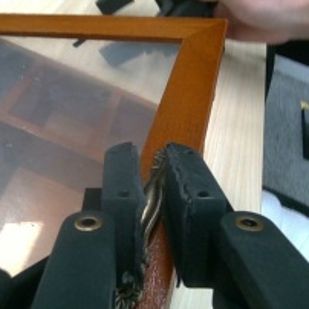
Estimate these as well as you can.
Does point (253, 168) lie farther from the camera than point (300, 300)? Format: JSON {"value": true}
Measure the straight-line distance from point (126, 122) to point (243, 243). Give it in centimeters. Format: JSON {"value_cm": 12.6}
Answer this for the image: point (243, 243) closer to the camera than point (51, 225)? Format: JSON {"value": true}
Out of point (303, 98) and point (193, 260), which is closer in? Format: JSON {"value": "point (193, 260)"}
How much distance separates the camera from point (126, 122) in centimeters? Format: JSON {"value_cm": 18.4}
